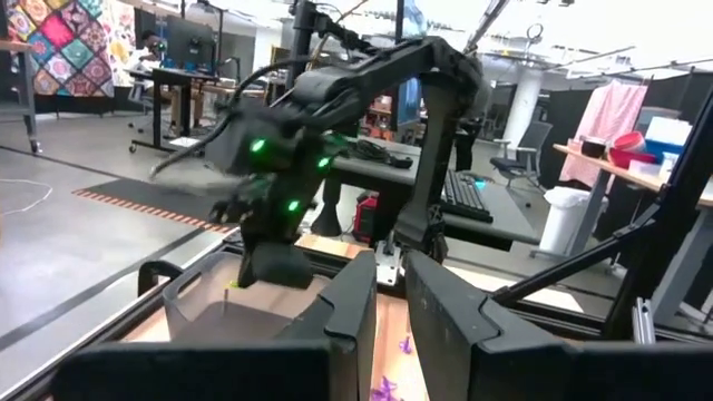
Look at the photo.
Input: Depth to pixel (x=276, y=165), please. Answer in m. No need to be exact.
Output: Relative to the camera, pixel (x=276, y=165) sits at a depth of 0.36 m.
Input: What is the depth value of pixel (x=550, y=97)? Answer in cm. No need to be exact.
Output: The estimated depth of pixel (x=550, y=97) from the camera is 466 cm.
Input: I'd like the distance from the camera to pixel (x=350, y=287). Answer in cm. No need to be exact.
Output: Seen from the camera, pixel (x=350, y=287) lies at a depth of 8 cm.
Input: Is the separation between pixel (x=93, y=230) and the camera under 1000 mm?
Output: No.
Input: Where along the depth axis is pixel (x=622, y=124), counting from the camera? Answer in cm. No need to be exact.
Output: Seen from the camera, pixel (x=622, y=124) lies at a depth of 364 cm.
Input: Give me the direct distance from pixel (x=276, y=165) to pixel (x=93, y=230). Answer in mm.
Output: The 3D distance between pixel (x=276, y=165) and pixel (x=93, y=230) comes to 2576 mm.
